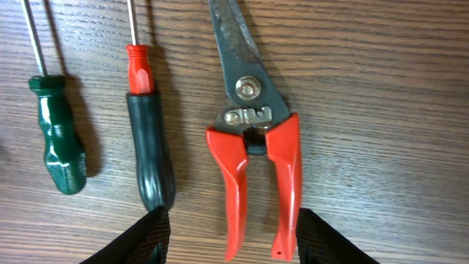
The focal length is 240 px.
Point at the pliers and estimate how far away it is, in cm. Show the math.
Pixel: (254, 129)
Endpoints: (205, 132), (299, 127)
Span in pixels = √((299 - 205)² + (132 - 127)²) = 94 px
Real span ≈ 5.0 cm
Depth = focal length · real span / span in pixels = 240 · 5.0 / 94 = 12.8 cm
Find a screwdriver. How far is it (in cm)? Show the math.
Pixel: (155, 174)
Endpoints: (128, 108), (160, 102)
Span in pixels = √((160 - 128)² + (108 - 102)²) = 33 px
Real span ≈ 1.7 cm
Depth = focal length · real span / span in pixels = 240 · 1.7 / 33 = 12.4 cm
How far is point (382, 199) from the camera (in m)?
0.152
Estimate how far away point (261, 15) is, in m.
0.117
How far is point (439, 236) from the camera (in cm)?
16.0
